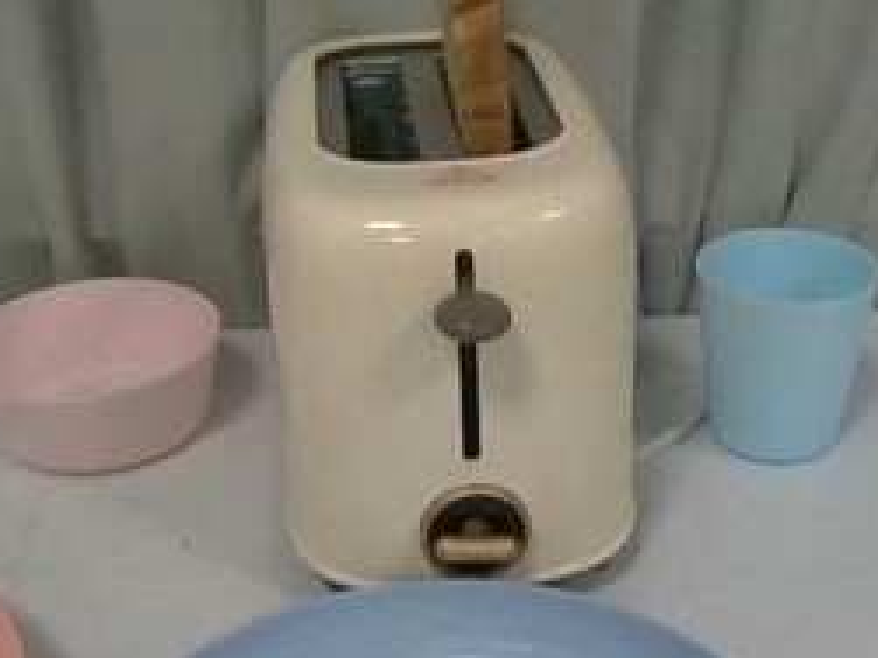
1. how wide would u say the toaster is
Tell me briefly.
About 12.6 cm across.
